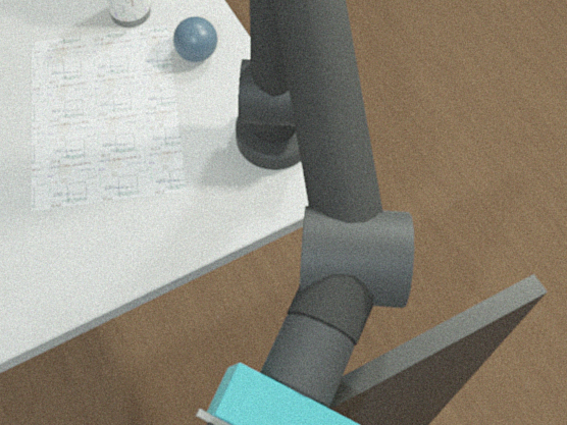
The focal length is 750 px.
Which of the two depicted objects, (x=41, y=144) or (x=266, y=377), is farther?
(x=41, y=144)

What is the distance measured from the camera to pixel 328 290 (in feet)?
2.00

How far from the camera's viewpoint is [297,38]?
2.107 ft

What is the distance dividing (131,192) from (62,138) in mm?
137

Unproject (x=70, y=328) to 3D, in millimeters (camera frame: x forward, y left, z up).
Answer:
(915, 264, -144)

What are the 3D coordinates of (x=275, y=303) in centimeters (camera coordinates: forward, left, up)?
(168.3, 1.7, -20.4)

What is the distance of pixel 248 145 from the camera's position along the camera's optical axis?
1.00 m

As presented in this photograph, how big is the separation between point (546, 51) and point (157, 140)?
1358 millimetres

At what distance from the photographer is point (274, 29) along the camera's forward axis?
828 mm

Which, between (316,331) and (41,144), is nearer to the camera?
(316,331)

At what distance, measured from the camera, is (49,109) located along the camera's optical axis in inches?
41.98

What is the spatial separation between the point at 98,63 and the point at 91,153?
0.16 m

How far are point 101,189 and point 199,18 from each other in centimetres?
28.4

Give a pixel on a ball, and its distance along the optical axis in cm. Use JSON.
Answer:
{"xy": [195, 39], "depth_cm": 105.6}

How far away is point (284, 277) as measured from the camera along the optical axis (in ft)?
5.62

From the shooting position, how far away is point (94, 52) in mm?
1117

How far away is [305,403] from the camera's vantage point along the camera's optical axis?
0.58 m
